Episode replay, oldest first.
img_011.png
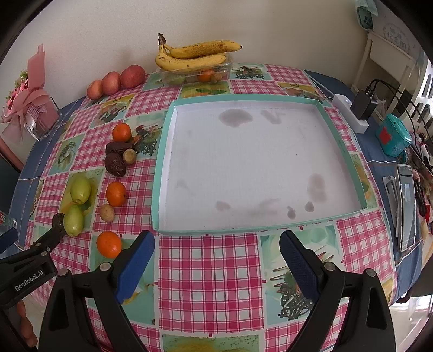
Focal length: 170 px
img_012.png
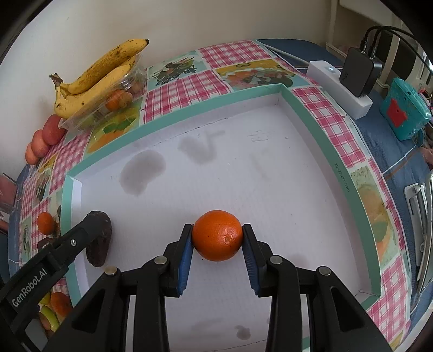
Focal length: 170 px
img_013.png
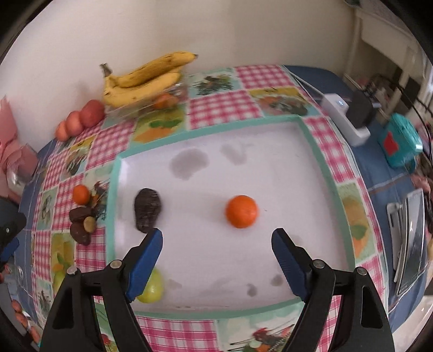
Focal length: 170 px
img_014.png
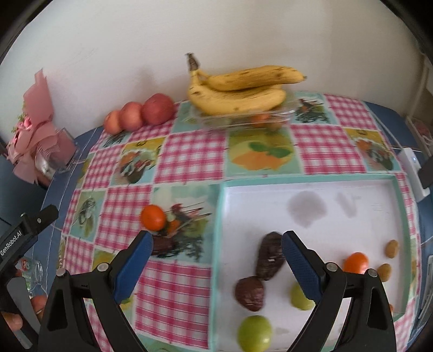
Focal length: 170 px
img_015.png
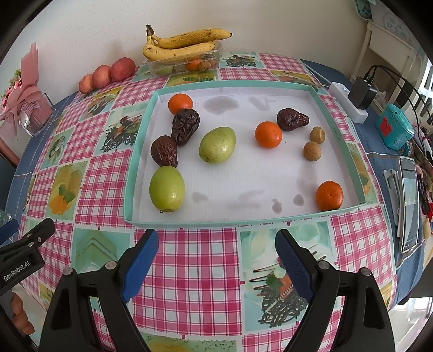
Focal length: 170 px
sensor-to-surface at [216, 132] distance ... 20 centimeters.
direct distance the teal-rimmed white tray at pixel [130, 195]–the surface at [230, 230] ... 12 centimeters.
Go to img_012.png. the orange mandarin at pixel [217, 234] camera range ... 10 centimeters.
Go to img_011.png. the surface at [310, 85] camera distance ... 38 centimeters.
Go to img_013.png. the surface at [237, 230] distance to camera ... 19 centimeters.
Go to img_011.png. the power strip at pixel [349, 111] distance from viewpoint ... 28 centimeters.
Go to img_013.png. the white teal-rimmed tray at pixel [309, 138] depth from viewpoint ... 21 centimeters.
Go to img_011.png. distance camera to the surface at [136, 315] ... 14 centimeters.
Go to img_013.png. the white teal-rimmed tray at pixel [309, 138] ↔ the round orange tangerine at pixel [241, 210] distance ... 15 centimeters.
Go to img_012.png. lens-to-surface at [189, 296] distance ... 11 centimeters.
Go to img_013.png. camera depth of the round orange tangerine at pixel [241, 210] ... 17 centimeters.
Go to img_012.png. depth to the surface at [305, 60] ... 24 centimeters.
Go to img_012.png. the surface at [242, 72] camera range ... 23 centimeters.
